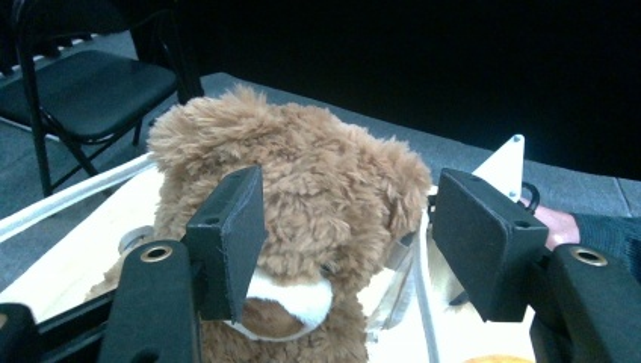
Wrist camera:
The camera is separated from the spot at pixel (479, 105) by 47.1 inches.
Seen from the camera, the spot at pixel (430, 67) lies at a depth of 45.6 inches.
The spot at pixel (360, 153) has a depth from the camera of 6.4 inches.
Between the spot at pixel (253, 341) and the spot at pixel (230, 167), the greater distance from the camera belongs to the spot at pixel (253, 341).
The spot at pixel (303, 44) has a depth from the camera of 50.1 inches.
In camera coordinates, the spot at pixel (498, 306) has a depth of 2.9 inches.
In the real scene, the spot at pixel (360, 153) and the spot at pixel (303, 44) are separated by 48.4 inches, point to point.
